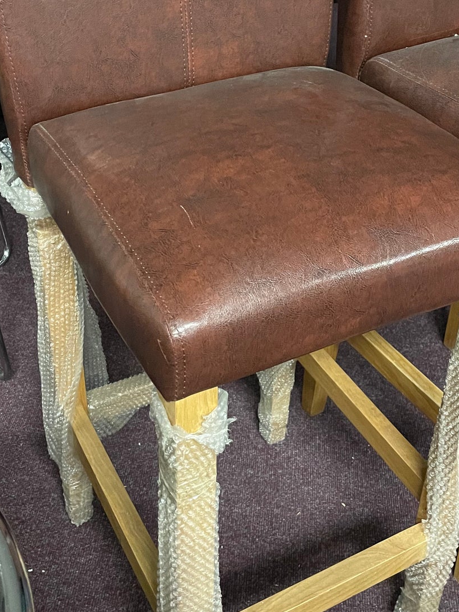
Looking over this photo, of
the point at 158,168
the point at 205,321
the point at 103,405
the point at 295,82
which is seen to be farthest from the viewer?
the point at 103,405

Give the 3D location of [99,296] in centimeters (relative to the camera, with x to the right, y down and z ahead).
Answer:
(-12, -1, 68)

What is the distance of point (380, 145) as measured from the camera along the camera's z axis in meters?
0.75

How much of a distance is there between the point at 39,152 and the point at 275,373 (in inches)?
21.6

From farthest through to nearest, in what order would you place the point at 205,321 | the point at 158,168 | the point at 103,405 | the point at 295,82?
1. the point at 103,405
2. the point at 295,82
3. the point at 158,168
4. the point at 205,321

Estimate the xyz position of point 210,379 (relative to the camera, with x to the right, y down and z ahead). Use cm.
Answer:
(-2, 6, 62)

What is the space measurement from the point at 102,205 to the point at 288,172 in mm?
174

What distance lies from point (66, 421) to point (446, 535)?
1.66ft

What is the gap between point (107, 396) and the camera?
1.11 m

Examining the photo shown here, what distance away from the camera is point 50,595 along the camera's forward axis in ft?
3.49

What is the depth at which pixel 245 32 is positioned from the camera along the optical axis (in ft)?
2.85

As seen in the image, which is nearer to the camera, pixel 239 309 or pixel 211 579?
pixel 239 309

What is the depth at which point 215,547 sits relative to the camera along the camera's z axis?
76 centimetres

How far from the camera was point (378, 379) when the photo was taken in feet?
4.52

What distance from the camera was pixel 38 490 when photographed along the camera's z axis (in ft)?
3.92

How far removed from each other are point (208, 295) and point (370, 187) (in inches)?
8.0

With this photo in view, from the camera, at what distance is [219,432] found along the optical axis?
27.1 inches

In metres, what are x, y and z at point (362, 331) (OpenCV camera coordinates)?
(0.12, 0.02, 0.69)

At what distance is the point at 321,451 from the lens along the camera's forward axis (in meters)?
1.26

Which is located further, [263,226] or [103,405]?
[103,405]

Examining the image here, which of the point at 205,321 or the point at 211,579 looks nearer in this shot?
the point at 205,321

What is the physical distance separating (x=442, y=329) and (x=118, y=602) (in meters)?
0.79

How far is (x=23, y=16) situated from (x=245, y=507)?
0.77 m
